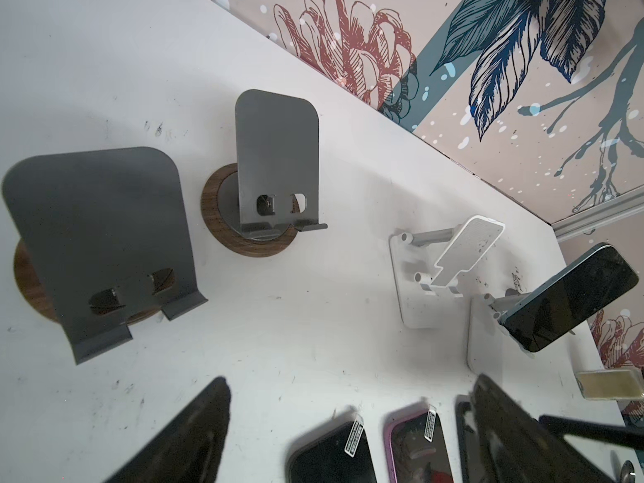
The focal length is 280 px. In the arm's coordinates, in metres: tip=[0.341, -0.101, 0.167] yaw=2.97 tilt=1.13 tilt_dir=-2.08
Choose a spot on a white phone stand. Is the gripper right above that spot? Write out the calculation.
White phone stand: pixel (486, 333)
Spot straight below the gripper: (227, 402)
Gap right in the image: about 0.333 m
Gap up in the image: about 0.081 m
Image right, in the arm's axes = (cos(yaw), sin(yaw)) = (cos(2.97), sin(2.97)) = (-0.985, 0.171)
Image up, in the arm's axes = (-sin(yaw), cos(yaw)) = (-0.171, -0.985)
Move = gap right * image right + gap up * image up = 0.333 * (-0.985, 0.171) + 0.081 * (-0.171, -0.985) = (-0.342, -0.023) m
Target = tip + move = (0.341, -0.101) + (-0.342, -0.023) = (-0.001, -0.124) m
Length of the move = sqrt((-0.342)^2 + (-0.023)^2) = 0.343 m
Lined up (within 0.02 m)? 0.343 >= 0.02, so no
